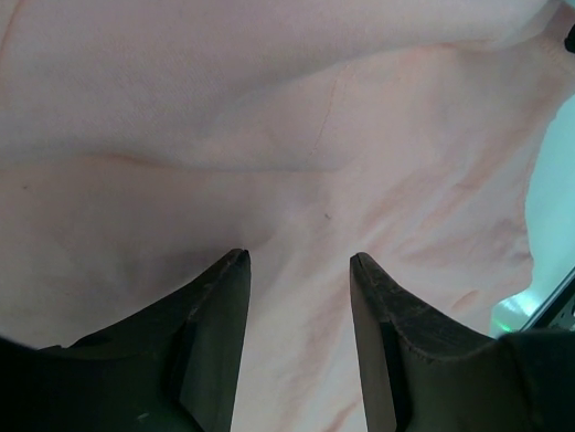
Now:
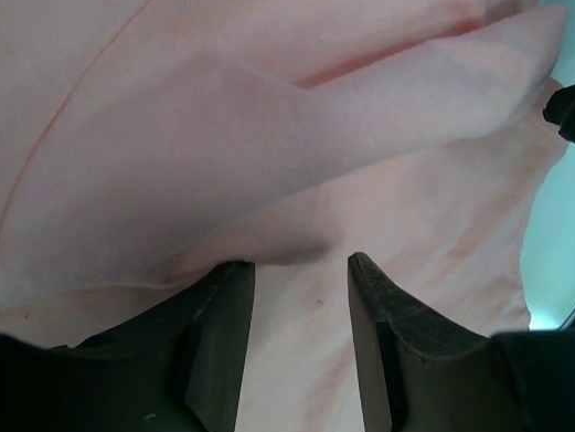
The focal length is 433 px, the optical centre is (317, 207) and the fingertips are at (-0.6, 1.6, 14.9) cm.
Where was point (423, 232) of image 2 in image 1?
[432, 157]
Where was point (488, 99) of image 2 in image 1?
out of view
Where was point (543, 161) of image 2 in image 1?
[556, 95]
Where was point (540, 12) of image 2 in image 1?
out of view
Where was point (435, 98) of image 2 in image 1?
out of view
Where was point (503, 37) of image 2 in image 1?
out of view
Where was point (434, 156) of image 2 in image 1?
[447, 73]
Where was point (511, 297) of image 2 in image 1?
[515, 241]
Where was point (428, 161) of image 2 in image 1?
[441, 78]
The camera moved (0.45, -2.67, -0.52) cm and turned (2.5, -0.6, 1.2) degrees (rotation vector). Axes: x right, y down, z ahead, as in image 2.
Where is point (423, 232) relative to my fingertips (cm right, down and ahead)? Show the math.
Same point in image 1: (432, 157)
Lens distortion: small
Without the rotation = (432, 157) rotated by (-2.5, 0.6, -1.2) degrees = (435, 174)
Disparity in y = 174 - 232 = -58 px
Pixels from centre = 174 - 207 = -33 px
Depth = (focal length × move down - pixels from centre × move ahead) / disparity = (433 × (-2.67) - (-33) × (-0.52)) / (-58) = (-1156.11 - 17.16) / (-58) = -1173.27 / (-58) = 20.2 cm
Right of the camera = (x - centre x) × depth / focal length = (423 - 317) × 20.2 / 433 = 4.9 cm
Down from the camera = (y - centre y) × depth / focal length = (232 - 207) × 20.2 / 433 = 1.2 cm
From the fingertips = (right, down, depth) - fingertips = (4.9, 1.2, 20.2) - (-0.6, 1.6, 14.9) = (5.5, -0.4, 5.3) cm
If I closed now, would that point be between the fingertips? no
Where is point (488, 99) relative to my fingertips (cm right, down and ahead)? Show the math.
Same point in image 1: out of view, so can't triangulate
Estimated depth ≈ 14.1 cm
Right of the camera = (x - centre x) × depth / focal length = (488 - 317) × 14.1 / 433 = 5.6 cm
Down from the camera = (y - centre y) × depth / focal length = (99 - 207) × 14.1 / 433 = -3.5 cm
From the fingertips = (right, down, depth) - fingertips = (5.6, -3.5, 14.1) - (-0.6, 1.6, 14.9) = (6.2, -5.1, -0.8) cm
If I closed now, would that point be between the fingertips? no
